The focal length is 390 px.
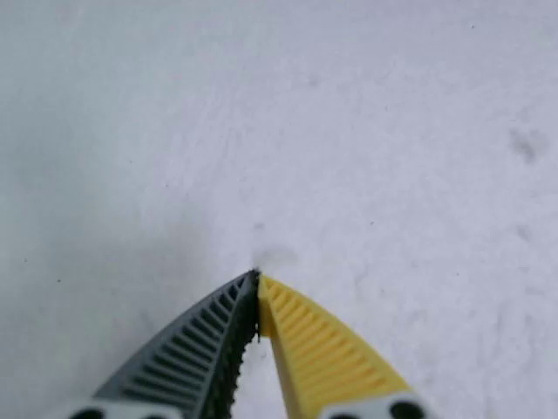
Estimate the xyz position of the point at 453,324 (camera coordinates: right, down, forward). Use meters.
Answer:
(0.077, 0.050, 0.173)

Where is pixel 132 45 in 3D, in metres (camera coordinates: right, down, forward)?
(-0.082, -0.091, 0.221)

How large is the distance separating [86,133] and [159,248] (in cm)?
7.3

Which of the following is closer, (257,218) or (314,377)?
(314,377)

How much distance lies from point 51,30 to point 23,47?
0.059ft

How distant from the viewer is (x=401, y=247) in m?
0.18

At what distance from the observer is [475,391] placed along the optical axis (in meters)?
0.16

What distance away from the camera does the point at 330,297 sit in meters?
0.17

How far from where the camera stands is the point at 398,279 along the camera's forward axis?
0.589 ft

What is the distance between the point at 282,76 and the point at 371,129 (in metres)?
0.06

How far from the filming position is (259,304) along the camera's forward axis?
12.3 cm

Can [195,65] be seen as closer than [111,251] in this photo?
No

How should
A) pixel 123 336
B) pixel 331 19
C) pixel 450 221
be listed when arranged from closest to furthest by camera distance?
pixel 123 336 → pixel 450 221 → pixel 331 19

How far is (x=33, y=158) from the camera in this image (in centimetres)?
19.3

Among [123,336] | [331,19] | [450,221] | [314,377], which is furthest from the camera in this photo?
[331,19]

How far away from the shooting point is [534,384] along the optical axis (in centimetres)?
16.6

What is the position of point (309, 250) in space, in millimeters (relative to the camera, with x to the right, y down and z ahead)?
(14, 19, 182)

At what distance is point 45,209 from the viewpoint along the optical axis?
0.18m

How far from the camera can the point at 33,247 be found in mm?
177

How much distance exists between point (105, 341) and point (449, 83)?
21.7 cm

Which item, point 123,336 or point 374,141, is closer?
point 123,336

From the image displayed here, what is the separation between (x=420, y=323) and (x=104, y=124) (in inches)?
7.07

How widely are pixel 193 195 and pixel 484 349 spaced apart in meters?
0.15
